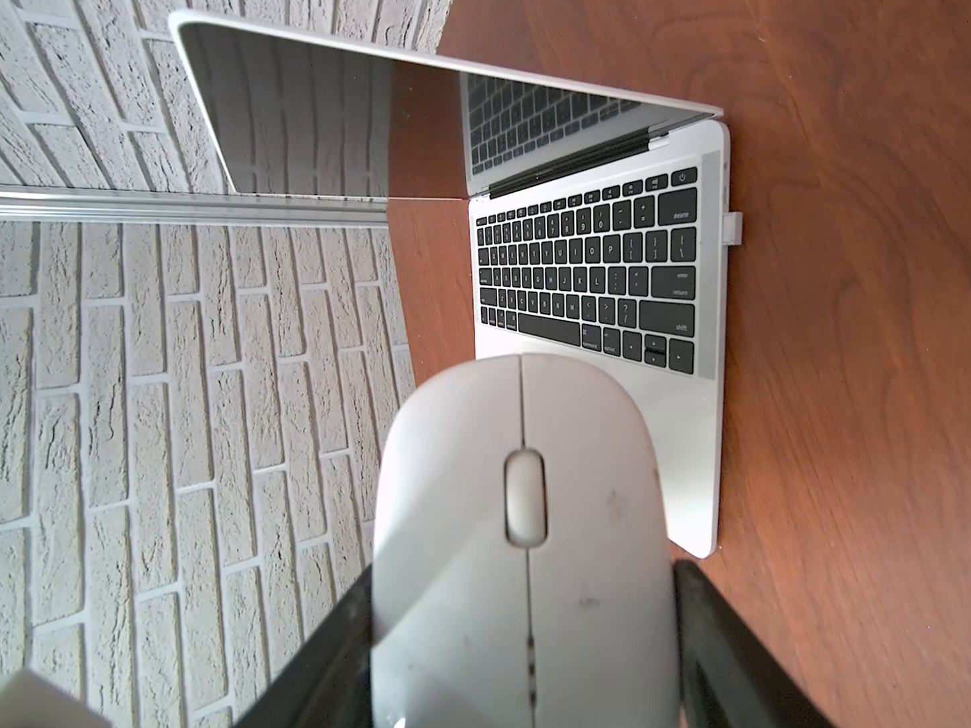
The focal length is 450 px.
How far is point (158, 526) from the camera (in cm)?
64.1
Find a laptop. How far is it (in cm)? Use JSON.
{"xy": [590, 173], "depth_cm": 30.7}
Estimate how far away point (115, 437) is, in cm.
65.2
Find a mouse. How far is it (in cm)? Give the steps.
Position in the image: (524, 612)
Edges: (373, 548), (668, 548)
Span in the image = 668 - 373 = 295 px
Actual span ≈ 5.4 cm
Depth = focal length * actual span / span in the image = 450 * 5.4 / 295 = 8.2 cm
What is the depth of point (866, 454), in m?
0.182
